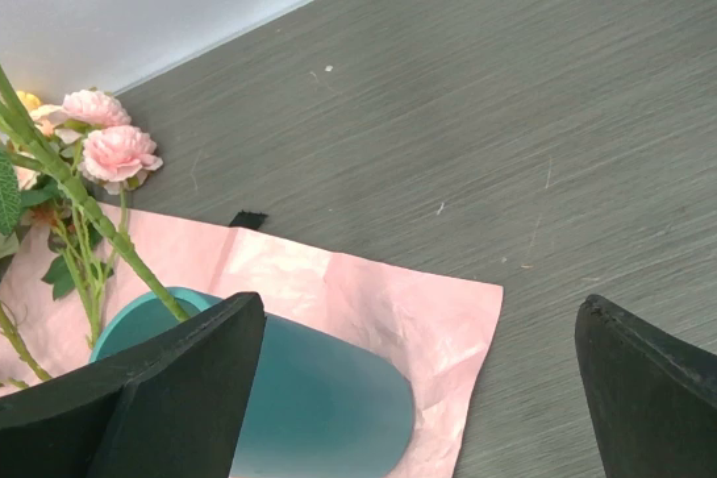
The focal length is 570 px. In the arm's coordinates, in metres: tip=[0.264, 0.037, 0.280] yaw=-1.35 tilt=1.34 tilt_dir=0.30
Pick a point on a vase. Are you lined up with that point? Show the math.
Vase: at (326, 429)
Where the gripper would land if lowered vertically: (544, 433)
Gap right in the picture ≈ -0.102 m
Gap up in the picture ≈ -0.008 m
Picture right, in the arm's axes = (cos(yaw), sin(yaw)) = (cos(-1.35), sin(-1.35)) = (0.219, -0.976)
Picture up, in the arm's axes = (-sin(yaw), cos(yaw)) = (0.976, 0.219)
Move = gap right · picture right + gap up · picture up = -0.102 · (0.219, -0.976) + (-0.008) · (0.976, 0.219) = (-0.030, 0.098) m
New position = tip + move = (0.264, 0.037) + (-0.030, 0.098) = (0.234, 0.135) m
Distance to move = √((-0.030)² + 0.098²) = 0.102 m
Lined up (within 0.02 m)? 0.102 ≥ 0.02, so no
